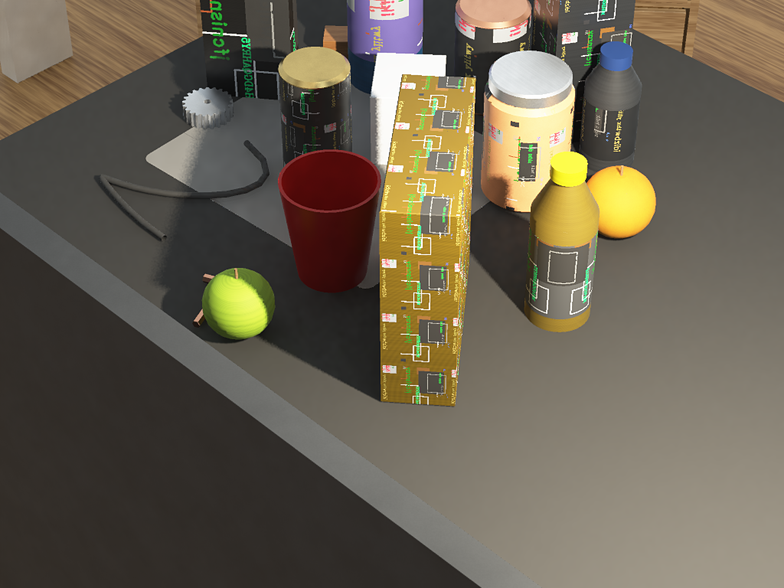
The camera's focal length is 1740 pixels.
### Distance from camera: which is greater, the gear at x=207, y=108 or the bottle at x=562, y=247?
1: the gear
2: the bottle
1

### Distance from camera: which is greater, the can at x=315, y=102 or the surface at x=97, y=445?
1: the surface at x=97, y=445
2: the can at x=315, y=102
2

### Distance from camera: which is greater, the surface at x=259, y=296 or the surface at x=240, y=86?
1: the surface at x=240, y=86
2: the surface at x=259, y=296
1

### Distance from camera: which is greater, the surface at x=524, y=191 or the surface at x=191, y=37?
1: the surface at x=524, y=191
2: the surface at x=191, y=37
2

